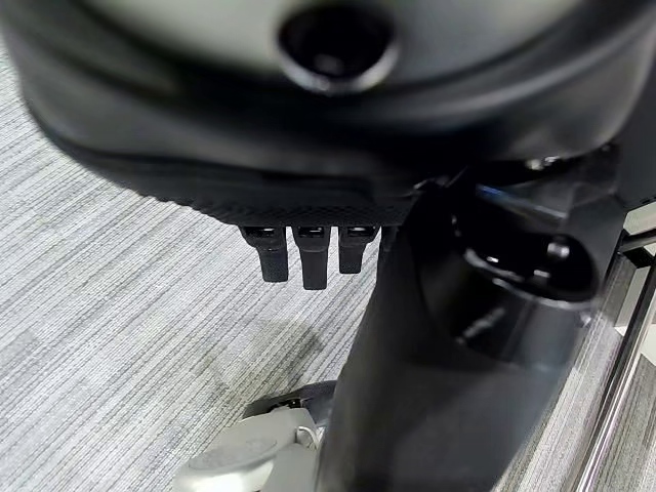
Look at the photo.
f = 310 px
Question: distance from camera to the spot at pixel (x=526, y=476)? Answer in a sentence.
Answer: It's 0.593 metres away.

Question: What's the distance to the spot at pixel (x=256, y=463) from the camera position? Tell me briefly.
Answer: Roughly 0.263 metres.

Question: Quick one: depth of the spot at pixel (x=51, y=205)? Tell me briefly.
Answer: Maybe 0.541 metres.

